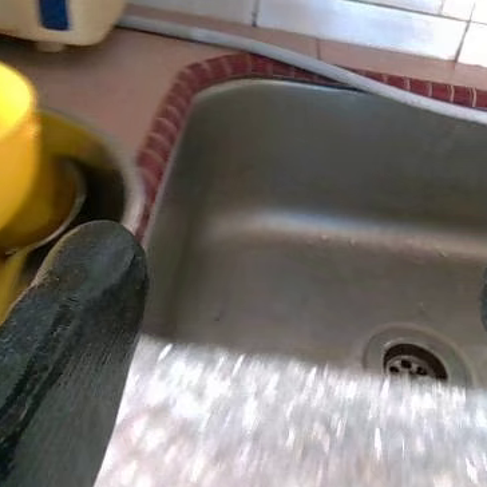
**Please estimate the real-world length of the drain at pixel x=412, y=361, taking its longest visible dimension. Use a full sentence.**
Measured along its longest side, the drain at pixel x=412, y=361 is about 5.0 cm.

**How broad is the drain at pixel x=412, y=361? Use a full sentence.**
The width of the drain at pixel x=412, y=361 is 2.8 cm.

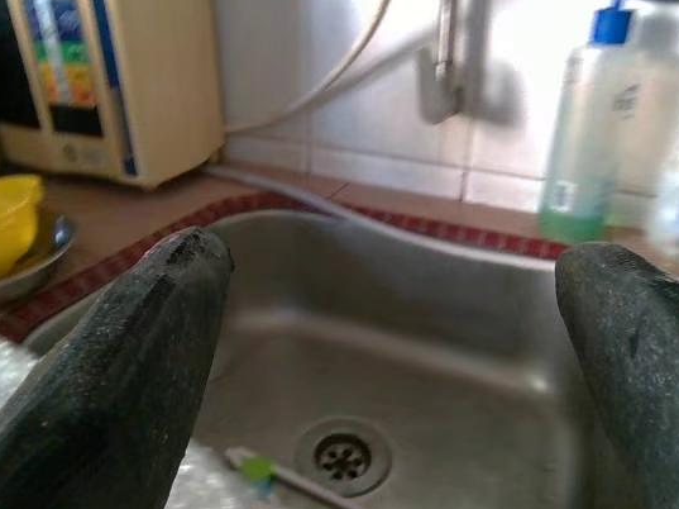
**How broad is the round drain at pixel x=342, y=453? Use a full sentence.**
The width of the round drain at pixel x=342, y=453 is 8.5 cm.

